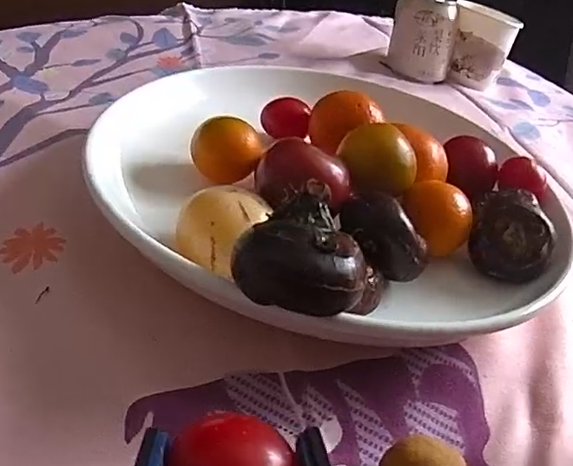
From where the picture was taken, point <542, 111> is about 50 centimetres away.
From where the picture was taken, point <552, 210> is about 27 centimetres away.
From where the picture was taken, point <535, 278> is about 23 centimetres away.
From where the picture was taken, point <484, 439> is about 18 centimetres away.
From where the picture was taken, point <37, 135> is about 31 centimetres away.
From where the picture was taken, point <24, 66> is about 43 centimetres away.
